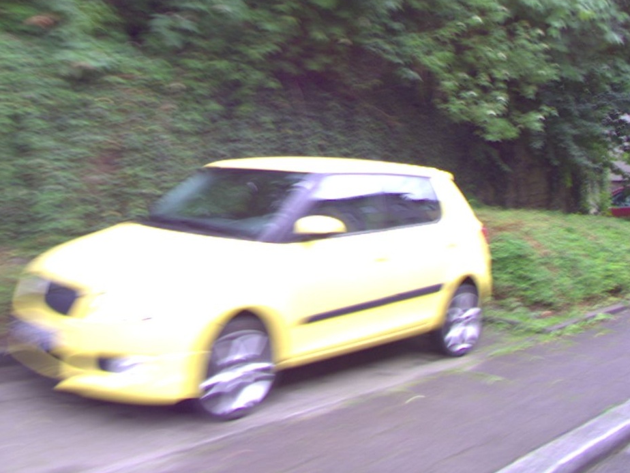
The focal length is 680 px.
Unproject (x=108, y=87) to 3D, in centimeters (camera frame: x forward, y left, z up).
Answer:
(657, 209, 146)

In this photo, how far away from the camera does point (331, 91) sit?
30.8 feet

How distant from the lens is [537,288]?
772 centimetres

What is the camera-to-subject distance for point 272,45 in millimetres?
8416

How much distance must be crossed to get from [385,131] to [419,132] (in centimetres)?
93

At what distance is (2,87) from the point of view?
5.64 meters

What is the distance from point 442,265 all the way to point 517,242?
9.30 ft

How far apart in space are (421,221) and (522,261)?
3061 millimetres

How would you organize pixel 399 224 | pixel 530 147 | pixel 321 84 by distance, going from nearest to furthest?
pixel 399 224, pixel 321 84, pixel 530 147

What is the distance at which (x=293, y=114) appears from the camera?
338 inches

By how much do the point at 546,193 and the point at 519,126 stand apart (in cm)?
436

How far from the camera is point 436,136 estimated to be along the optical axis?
10771 millimetres

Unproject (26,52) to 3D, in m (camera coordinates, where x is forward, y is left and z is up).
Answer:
(5.86, 2.67, 1.63)

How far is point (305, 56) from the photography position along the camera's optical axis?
8.58 m

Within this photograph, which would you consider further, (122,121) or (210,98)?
(210,98)

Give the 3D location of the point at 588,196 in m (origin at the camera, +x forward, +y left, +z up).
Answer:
(15.18, -5.53, 0.83)

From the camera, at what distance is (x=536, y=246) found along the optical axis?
796 cm

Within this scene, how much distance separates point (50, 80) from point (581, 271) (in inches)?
236

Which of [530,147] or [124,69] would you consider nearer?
[124,69]

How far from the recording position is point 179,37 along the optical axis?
772 centimetres

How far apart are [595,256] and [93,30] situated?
627 centimetres

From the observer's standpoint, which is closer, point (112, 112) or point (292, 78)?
point (112, 112)

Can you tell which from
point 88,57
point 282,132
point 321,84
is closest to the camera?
point 88,57
